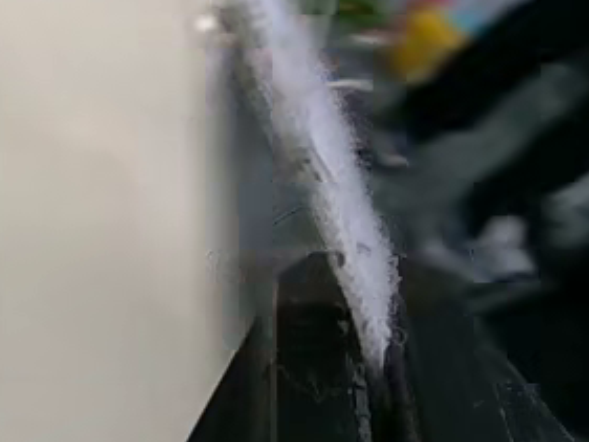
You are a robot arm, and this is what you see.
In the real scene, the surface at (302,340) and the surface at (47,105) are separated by ten centimetres, point to point.
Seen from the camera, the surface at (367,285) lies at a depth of eight centimetres.
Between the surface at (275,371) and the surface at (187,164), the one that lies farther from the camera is the surface at (187,164).
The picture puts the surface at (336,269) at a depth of eight centimetres.
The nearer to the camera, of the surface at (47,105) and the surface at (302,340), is the surface at (302,340).
